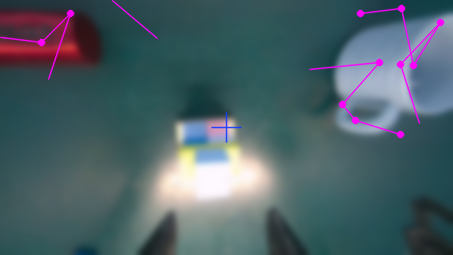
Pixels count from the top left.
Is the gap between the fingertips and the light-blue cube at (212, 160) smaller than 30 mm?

Nope

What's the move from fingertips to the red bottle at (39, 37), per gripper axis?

157 mm to the left, 82 mm up, 105 mm forward

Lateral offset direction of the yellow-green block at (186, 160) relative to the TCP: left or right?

Left

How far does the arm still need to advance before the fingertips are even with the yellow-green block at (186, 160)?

About 70 mm

